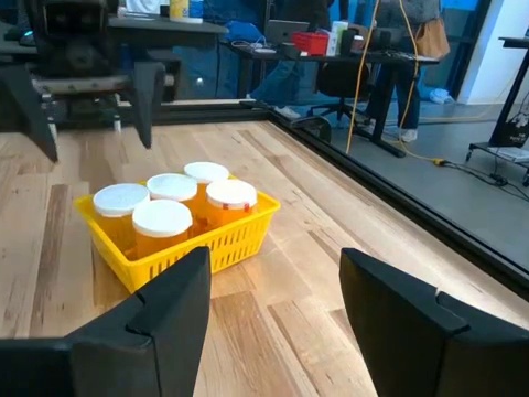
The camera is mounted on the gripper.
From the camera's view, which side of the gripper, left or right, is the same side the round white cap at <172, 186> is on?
Left.
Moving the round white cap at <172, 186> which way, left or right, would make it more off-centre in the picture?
Left.
